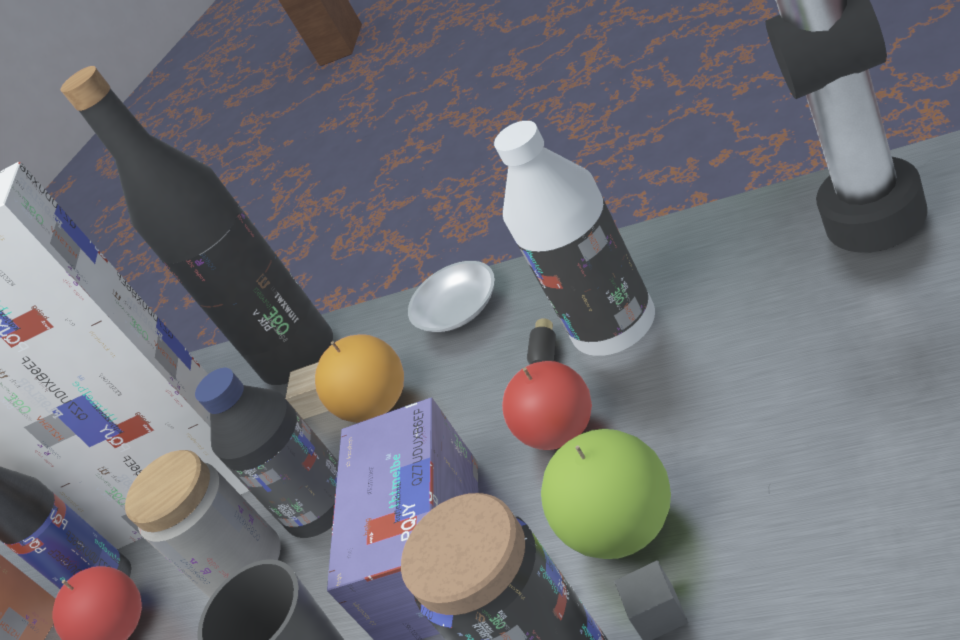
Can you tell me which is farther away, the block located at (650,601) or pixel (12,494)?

pixel (12,494)

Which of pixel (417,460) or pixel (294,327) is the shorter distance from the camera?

pixel (417,460)

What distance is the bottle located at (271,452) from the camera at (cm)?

75.9 centimetres

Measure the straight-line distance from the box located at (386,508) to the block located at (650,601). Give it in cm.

17.5 centimetres

